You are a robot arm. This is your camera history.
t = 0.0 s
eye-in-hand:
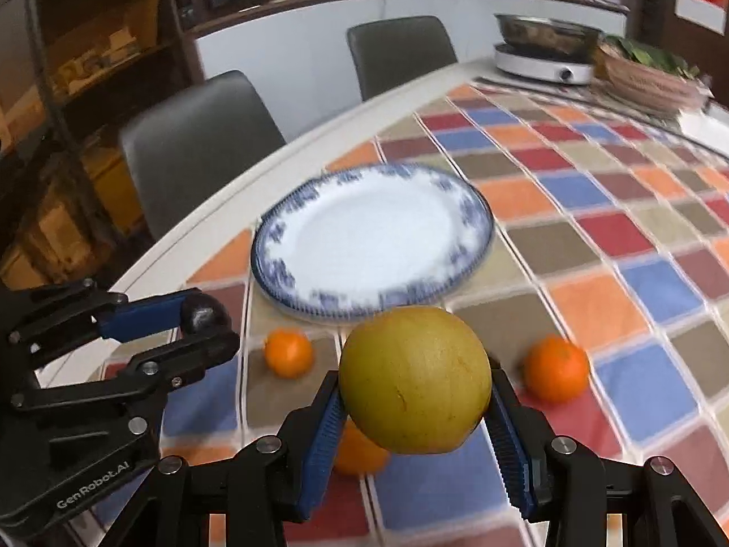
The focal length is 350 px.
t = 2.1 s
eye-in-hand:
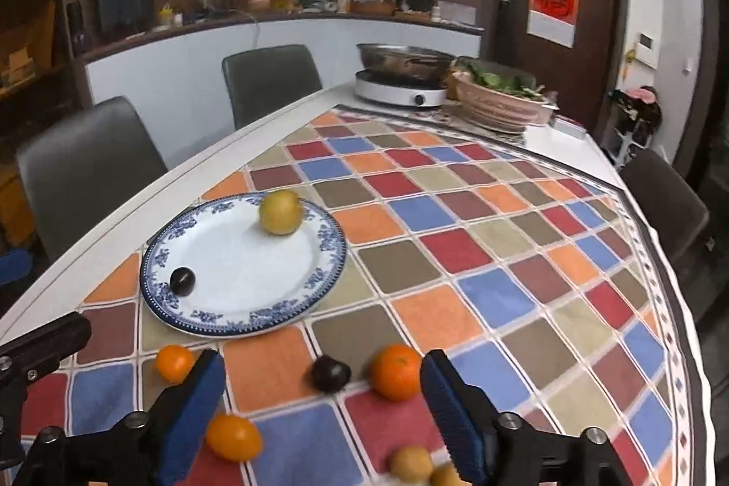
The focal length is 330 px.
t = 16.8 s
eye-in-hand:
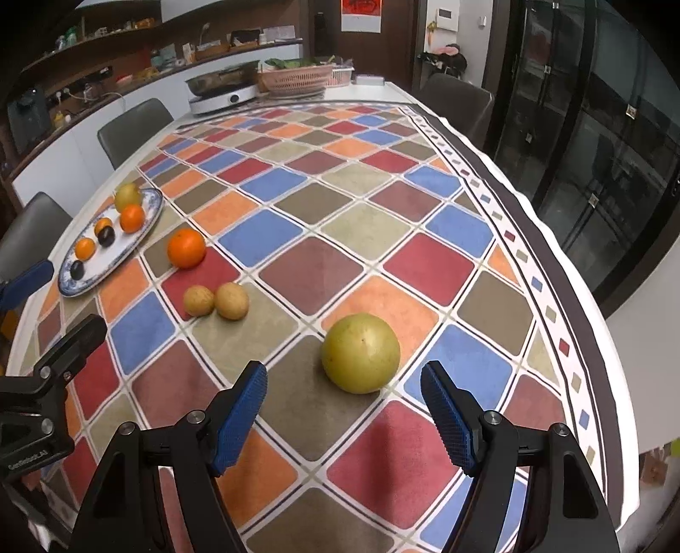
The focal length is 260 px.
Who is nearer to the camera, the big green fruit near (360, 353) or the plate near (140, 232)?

The big green fruit

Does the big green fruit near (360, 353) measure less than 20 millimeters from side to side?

No

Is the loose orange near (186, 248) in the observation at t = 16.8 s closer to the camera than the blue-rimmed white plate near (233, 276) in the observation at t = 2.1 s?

Yes

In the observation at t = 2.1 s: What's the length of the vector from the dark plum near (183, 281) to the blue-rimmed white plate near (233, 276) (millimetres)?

Roughly 51 millimeters

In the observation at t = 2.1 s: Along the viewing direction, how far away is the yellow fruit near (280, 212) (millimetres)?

Roughly 335 millimeters

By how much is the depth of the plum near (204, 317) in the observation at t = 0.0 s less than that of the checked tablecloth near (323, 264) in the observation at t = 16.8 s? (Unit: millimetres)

84 millimeters

